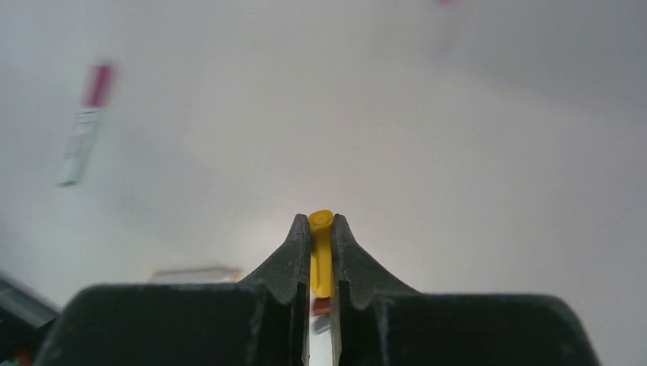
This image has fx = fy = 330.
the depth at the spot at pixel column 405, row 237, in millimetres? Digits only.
251
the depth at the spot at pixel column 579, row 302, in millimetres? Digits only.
223
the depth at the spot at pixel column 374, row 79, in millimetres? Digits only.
232
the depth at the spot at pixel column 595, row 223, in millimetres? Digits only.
209
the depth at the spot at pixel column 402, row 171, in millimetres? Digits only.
240
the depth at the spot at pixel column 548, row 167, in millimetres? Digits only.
210
